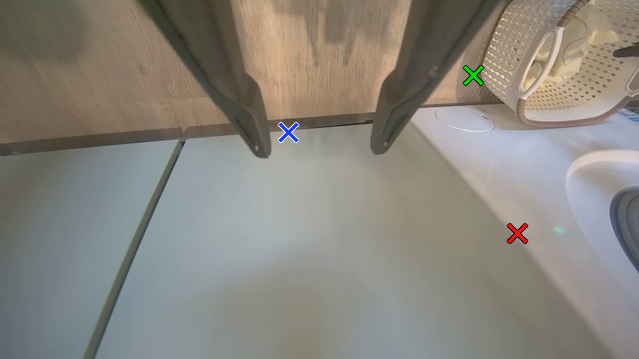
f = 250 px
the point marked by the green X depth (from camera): 52.2 cm.
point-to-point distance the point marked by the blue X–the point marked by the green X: 42.4 cm.
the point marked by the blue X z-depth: 43.6 cm.
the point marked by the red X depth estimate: 26.7 cm.
